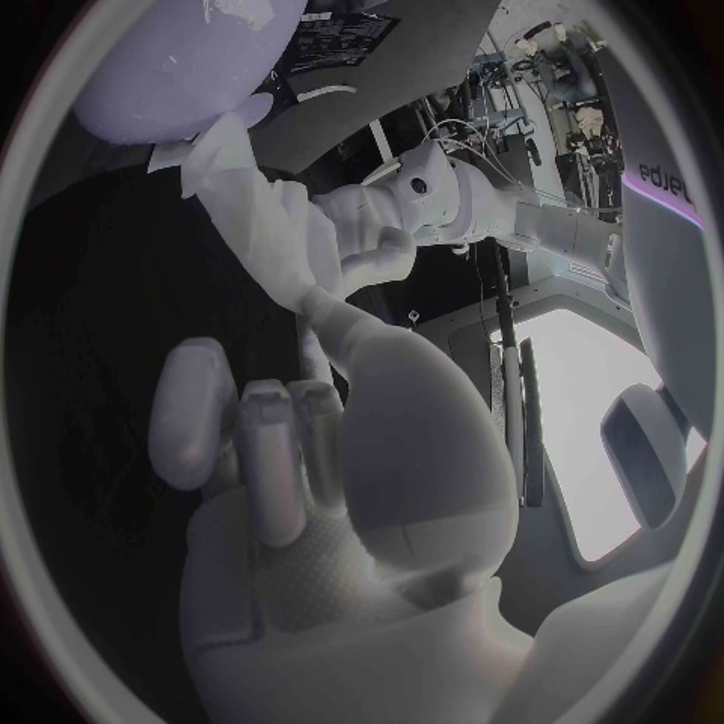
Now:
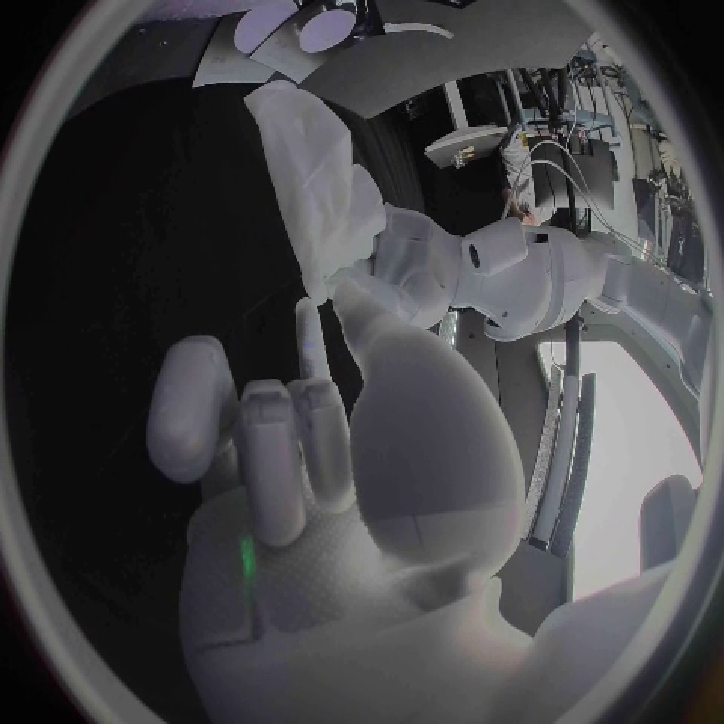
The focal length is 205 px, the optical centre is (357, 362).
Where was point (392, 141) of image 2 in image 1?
[327, 183]
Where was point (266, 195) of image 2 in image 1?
[214, 256]
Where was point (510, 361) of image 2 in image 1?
[466, 359]
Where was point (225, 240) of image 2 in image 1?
[182, 303]
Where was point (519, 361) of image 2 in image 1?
[475, 356]
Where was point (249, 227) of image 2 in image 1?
[202, 288]
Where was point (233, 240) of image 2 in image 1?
[188, 302]
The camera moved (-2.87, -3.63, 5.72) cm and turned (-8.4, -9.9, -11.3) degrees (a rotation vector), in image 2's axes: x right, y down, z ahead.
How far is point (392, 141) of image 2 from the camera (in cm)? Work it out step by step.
In image 1: (327, 183)
Lens distortion: too large to triangulate
Depth by eye ≈ 137.9 cm
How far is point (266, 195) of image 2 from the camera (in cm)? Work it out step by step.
In image 1: (214, 256)
Lens distortion: too large to triangulate
Depth by eye ≈ 52.2 cm
